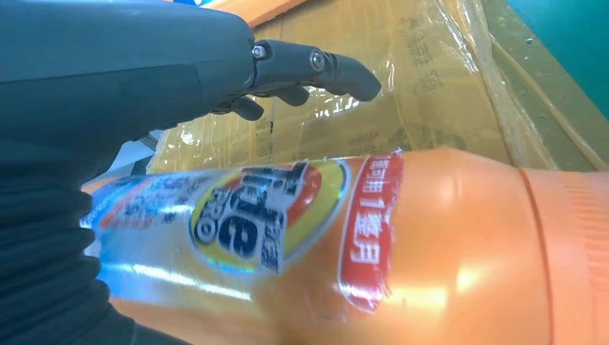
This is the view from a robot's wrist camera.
Input: Measure how far the point at (450, 142) and the point at (381, 70) are from each other. Report lengths in centimetres.
Output: approx. 8.8 cm
Input: Need depth of the point at (450, 142) from the camera. Report lengths in centimetres.
Output: approx. 17.8 cm
Input: How far back from the lens is the point at (381, 70), in centimetres?
Output: approx. 23.6 cm
